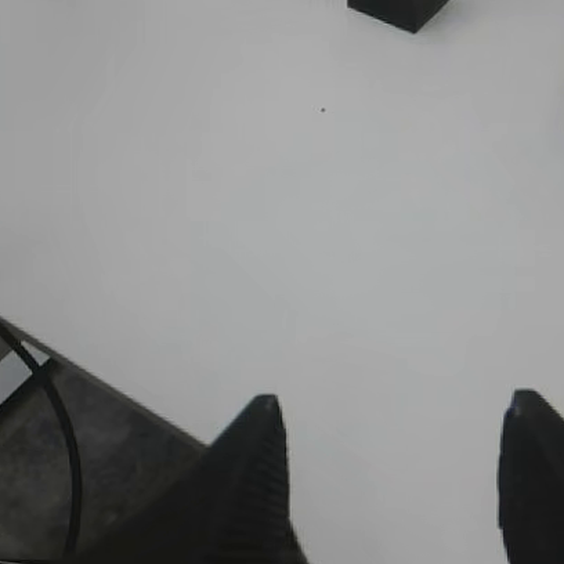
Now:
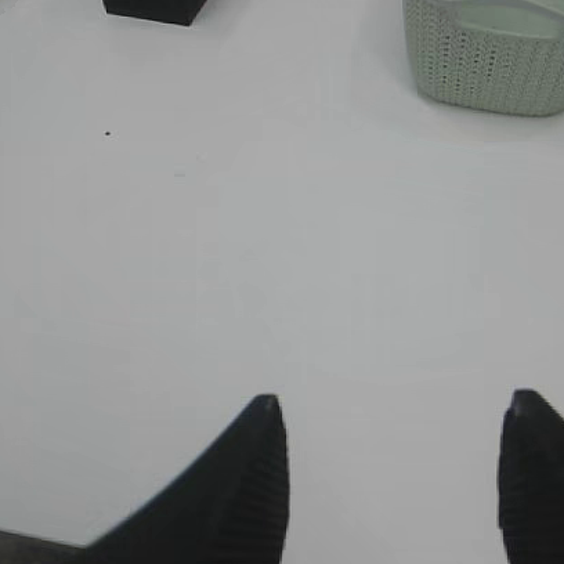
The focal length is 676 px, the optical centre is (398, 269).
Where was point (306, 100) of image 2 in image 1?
[501, 124]
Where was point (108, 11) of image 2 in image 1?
[348, 5]
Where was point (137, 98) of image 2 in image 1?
[354, 88]
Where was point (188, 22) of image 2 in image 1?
[414, 30]
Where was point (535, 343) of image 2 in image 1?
out of view
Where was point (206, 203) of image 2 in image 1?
[388, 195]
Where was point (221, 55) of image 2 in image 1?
[436, 66]
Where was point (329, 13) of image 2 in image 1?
[544, 49]
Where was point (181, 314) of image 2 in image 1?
[342, 286]
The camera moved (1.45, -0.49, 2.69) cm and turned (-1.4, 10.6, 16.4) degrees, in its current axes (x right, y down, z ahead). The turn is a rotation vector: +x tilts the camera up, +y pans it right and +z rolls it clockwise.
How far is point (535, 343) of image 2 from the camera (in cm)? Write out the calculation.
In image 1: out of view, so can't triangulate
Depth ≈ 39.3 cm
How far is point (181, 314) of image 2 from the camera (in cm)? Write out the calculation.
In image 1: (342, 286)
Lens distortion: small
Without the rotation = (342, 286) rotated by (1.4, -10.6, -16.4) degrees = (219, 304)
Parallax in x = 219 - 181 = 38 px
Pixels from centre = 219 - 398 = -179 px
Depth = (focal length × move right - pixels from centre × move ahead) / parallax = (676 × 1.45 - (-179) × 2.69) / 38 = (980.2 - (-481.51)) / 38 = 1461.71 / 38 = 38.5 cm
